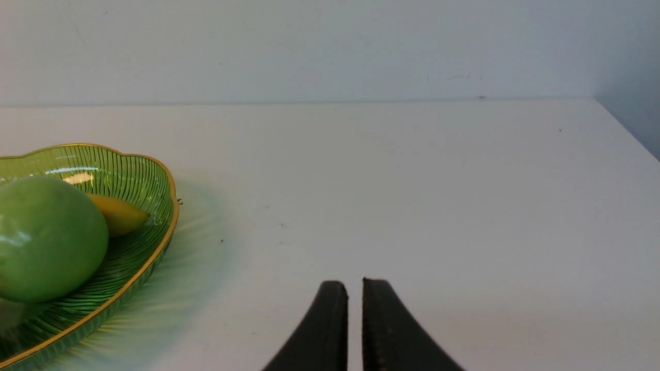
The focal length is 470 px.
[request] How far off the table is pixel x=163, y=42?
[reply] It's 7.6 centimeters up.
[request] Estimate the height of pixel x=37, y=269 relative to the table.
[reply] It's 5.2 centimeters up.
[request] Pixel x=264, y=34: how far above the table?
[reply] Its height is 8.4 centimeters.
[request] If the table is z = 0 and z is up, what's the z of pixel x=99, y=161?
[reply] It's 2.9 centimeters up.
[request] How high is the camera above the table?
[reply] It's 25.5 centimeters up.
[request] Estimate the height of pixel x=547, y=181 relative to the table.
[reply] Its height is 0.0 centimeters.
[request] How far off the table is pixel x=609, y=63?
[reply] Its height is 4.4 centimeters.
